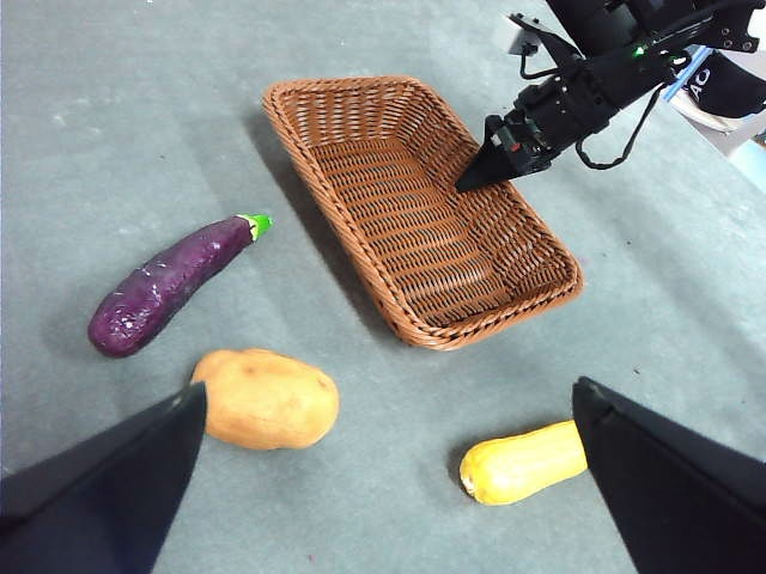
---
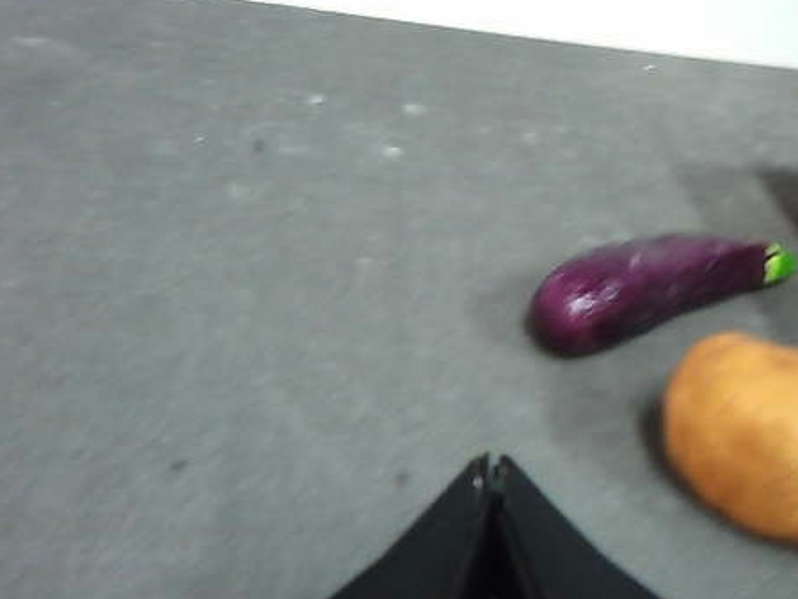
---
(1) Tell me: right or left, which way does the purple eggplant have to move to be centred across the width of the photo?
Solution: Left.
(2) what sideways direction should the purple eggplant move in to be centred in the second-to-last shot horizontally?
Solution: Right.
